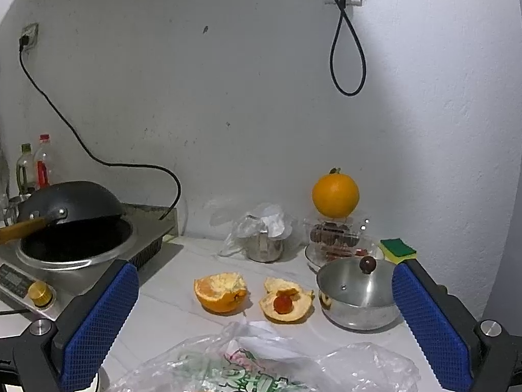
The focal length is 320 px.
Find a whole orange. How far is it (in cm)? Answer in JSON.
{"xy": [336, 196], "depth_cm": 58.6}
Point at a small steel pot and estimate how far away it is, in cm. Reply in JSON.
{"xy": [356, 300], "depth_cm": 45.2}
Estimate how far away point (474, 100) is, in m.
0.638
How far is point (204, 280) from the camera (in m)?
0.536
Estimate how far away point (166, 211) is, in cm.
75.1
